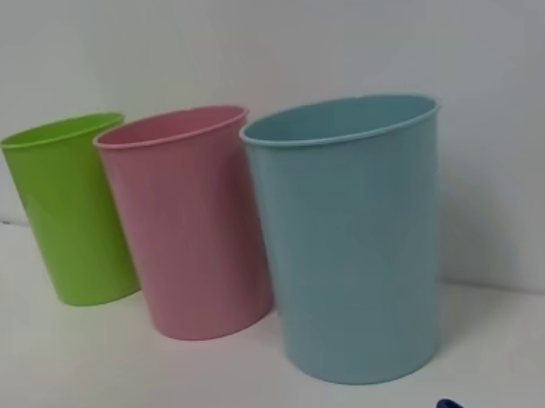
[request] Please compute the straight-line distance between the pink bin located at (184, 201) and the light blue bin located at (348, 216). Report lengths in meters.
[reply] 0.179 m
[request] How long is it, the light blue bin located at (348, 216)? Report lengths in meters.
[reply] 0.264 m
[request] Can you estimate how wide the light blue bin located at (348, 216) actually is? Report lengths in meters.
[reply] 0.140 m
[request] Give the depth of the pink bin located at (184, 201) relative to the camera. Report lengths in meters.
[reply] 0.533 m
